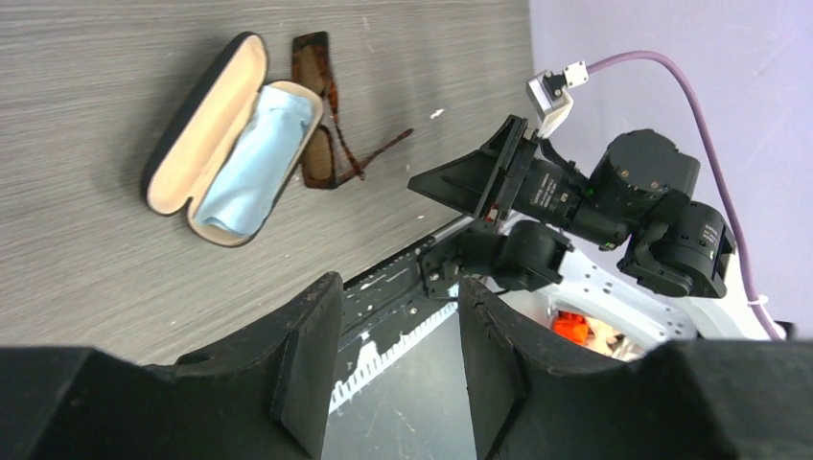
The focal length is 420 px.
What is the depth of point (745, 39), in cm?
54.4
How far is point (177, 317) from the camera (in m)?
0.344
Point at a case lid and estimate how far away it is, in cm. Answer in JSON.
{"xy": [213, 117], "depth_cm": 32.1}
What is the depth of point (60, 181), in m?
0.279
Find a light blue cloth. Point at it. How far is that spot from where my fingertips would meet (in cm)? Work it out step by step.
Where the fingertips would meet: pixel (399, 282), depth: about 14.9 cm
Light blue cloth: pixel (238, 201), depth: about 33.9 cm
Forward = object depth - fingertip depth = 33.9 - 14.9 = 19.0 cm
Right of the fingertips: about -13.5 cm
Down from the fingertips: about -4.3 cm
Straight-line distance = sqrt(forward^2 + right^2 + down^2) = sqrt(19.0^2 + (-13.5)^2 + (-4.3)^2) = 23.7 cm
